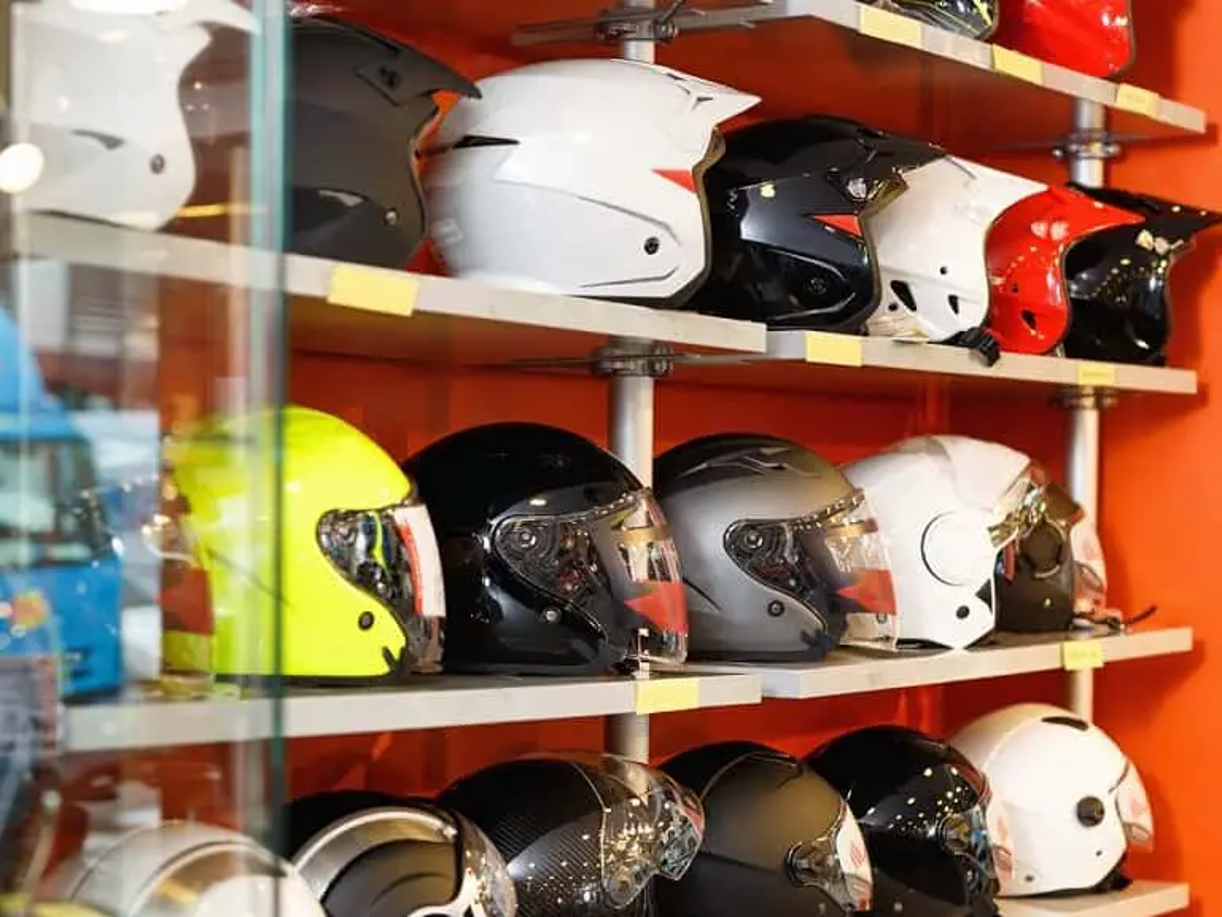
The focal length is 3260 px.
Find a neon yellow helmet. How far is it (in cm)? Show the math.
Position in the image: (322, 548)
Endpoints: (212, 421), (401, 672)
Span in the image = sqrt((401 - 212)**2 + (672 - 421)**2) = 314 px
Actual span ~ 28.4 cm
Depth = focal length * actual span / span in the image = 3260 * 28.4 / 314 = 294.9 cm
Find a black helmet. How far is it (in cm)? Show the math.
Position in the image: (548, 554)
Endpoints: (433, 443), (680, 661)
Span in the image = sqrt((680 - 433)**2 + (661 - 443)**2) = 329 px
Actual span ~ 31.6 cm
Depth = focal length * actual span / span in the image = 3260 * 31.6 / 329 = 313.1 cm
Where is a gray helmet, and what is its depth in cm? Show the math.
Position in the image: (774, 551)
Endpoints: (680, 446), (880, 648)
Span in the image = sqrt((880 - 680)**2 + (648 - 446)**2) = 284 px
Actual span ~ 30.0 cm
Depth = focal length * actual span / span in the image = 3260 * 30.0 / 284 = 344.4 cm
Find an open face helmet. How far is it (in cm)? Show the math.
Position in the image: (583, 180)
Endpoints: (430, 202), (716, 156)
Span in the image = sqrt((716 - 430)**2 + (202 - 156)**2) = 290 px
Actual span ~ 28.1 cm
Depth = focal length * actual span / span in the image = 3260 * 28.1 / 290 = 315.9 cm
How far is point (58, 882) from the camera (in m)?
2.29
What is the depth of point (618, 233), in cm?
314.3
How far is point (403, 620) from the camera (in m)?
2.96
